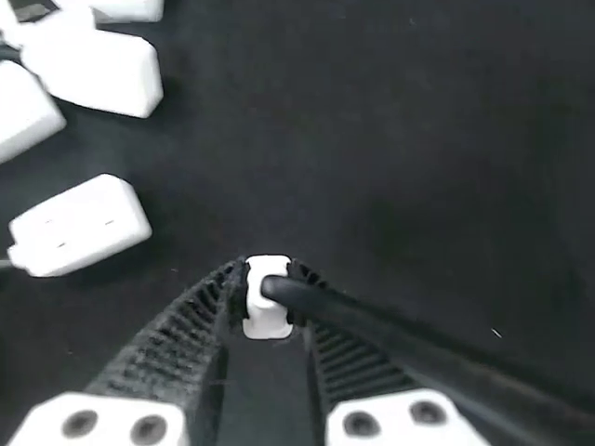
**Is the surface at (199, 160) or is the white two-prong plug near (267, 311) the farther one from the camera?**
The surface at (199, 160).

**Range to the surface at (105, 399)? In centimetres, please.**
About 7.8 centimetres.

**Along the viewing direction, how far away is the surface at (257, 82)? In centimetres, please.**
About 20.8 centimetres.

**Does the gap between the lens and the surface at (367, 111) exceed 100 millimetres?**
Yep.

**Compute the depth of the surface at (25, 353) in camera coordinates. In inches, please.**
About 7.4 inches.

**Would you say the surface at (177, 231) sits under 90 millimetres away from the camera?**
Nope.

